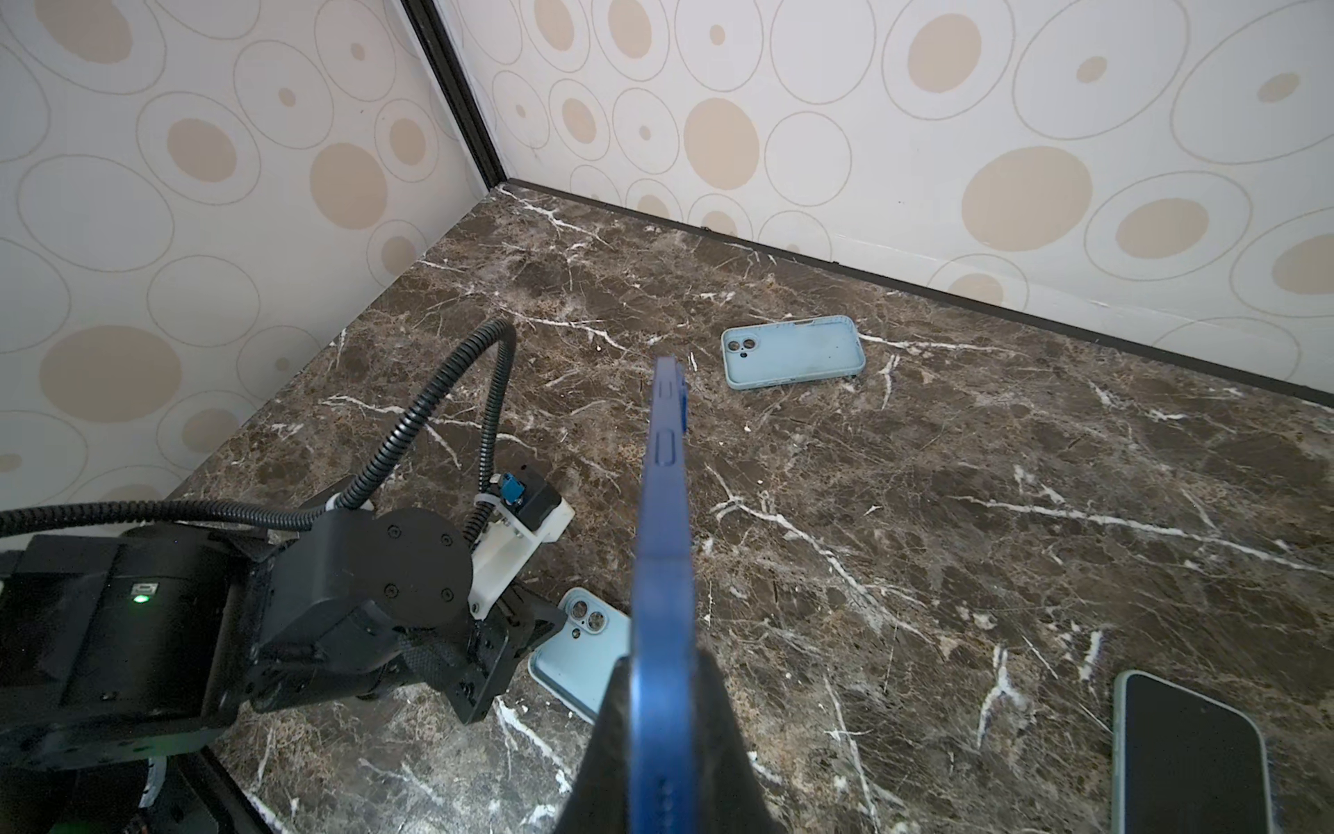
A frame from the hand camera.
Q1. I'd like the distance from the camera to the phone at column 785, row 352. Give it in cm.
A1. 52.1cm

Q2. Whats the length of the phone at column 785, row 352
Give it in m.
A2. 0.150m

